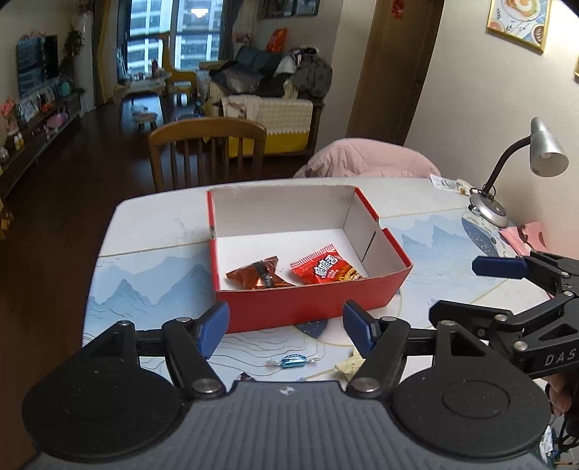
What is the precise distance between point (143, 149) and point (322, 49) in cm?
192.7

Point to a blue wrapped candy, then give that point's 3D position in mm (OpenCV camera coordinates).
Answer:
(291, 360), at (7, 164, 344)

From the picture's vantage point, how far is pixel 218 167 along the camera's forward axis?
87.96 inches

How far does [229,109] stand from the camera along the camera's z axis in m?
1.757

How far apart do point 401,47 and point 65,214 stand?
3179 millimetres

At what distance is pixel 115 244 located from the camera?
0.456 meters

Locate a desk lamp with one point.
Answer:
(545,146)

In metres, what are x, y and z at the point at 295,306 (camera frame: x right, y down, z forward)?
(0.012, 0.088, 0.355)

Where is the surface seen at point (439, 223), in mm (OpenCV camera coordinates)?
(424, -48, 668)

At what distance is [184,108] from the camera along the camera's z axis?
3.354 m

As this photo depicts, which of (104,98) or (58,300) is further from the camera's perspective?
(104,98)

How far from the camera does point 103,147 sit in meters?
2.314

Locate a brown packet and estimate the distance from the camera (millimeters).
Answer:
(259, 277), 389 millimeters

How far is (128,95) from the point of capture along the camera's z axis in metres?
2.799

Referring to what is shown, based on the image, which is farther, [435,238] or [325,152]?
[325,152]

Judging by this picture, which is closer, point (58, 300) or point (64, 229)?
point (58, 300)

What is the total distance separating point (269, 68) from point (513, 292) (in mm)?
2650

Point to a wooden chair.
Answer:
(206, 156)

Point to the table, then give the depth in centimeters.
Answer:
(152, 275), 42.5 centimeters

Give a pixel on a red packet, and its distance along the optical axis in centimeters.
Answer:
(326, 269), 45.2 centimeters

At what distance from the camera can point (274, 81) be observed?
2.024 metres

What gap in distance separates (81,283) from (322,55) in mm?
2426

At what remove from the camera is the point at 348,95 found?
2.089 metres
